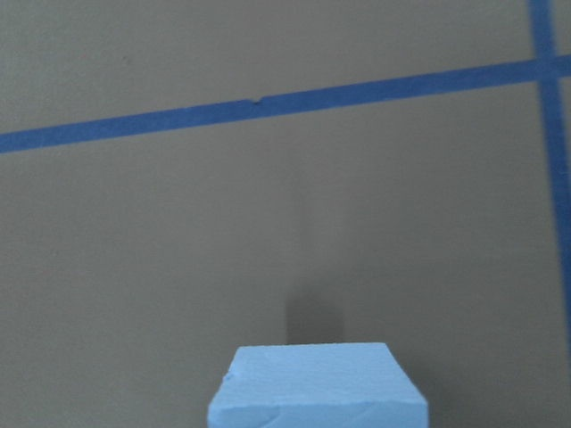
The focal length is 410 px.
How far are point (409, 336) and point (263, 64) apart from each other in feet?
0.462

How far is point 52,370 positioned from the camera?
0.654 ft

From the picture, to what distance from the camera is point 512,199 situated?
0.183 m

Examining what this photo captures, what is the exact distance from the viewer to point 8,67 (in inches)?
8.02

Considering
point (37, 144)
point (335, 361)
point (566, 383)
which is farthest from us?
point (37, 144)

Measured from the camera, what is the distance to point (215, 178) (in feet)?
0.636

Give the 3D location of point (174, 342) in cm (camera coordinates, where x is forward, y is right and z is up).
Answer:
(19.4, -5.2, -6.0)

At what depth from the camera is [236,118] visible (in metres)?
0.194

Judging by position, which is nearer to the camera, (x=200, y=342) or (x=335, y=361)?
(x=335, y=361)

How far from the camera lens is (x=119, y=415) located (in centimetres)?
19.6

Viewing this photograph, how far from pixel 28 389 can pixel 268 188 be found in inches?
6.00

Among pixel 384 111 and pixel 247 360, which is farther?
pixel 384 111

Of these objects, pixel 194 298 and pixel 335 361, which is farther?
pixel 194 298

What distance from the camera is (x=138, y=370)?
19.6 cm

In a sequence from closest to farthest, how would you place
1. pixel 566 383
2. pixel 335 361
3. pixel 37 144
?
pixel 335 361, pixel 566 383, pixel 37 144

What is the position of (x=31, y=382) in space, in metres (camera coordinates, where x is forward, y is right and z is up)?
(0.200, -0.123, -0.081)

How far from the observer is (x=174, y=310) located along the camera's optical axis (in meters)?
0.194

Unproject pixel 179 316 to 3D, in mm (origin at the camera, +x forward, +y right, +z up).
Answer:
(194, -50, -47)

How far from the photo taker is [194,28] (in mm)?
196

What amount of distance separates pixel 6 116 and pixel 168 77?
8.4 centimetres

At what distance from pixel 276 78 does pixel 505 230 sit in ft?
0.406

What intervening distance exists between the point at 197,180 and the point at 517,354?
0.536 feet
